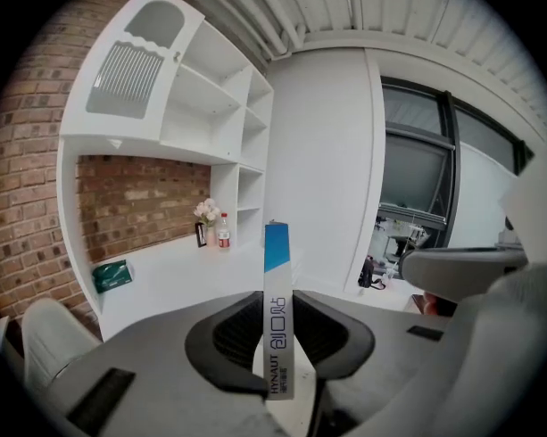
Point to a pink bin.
I can't spot any pink bin.
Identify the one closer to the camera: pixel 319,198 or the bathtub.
This photo doesn't show any bathtub.
Can the camera see the slim white-and-blue box right now? Reply YES or NO.
YES.
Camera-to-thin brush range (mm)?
There isn't a thin brush in this view.
